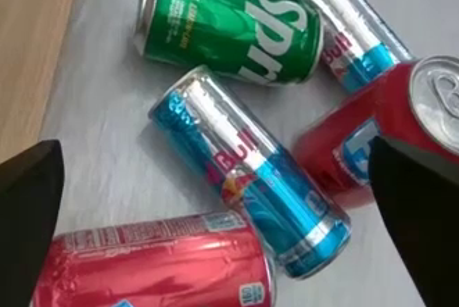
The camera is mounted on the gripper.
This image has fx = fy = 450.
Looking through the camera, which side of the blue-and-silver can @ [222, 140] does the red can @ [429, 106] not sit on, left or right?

left

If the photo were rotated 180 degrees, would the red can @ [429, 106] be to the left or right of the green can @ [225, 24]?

left

